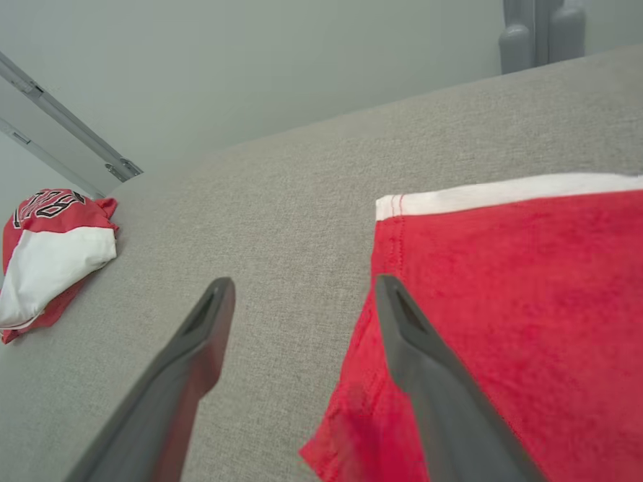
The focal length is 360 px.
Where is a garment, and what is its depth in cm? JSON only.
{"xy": [58, 231], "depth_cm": 43.2}
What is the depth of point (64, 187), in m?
0.920
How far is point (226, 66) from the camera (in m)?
0.676
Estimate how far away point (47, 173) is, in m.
0.888
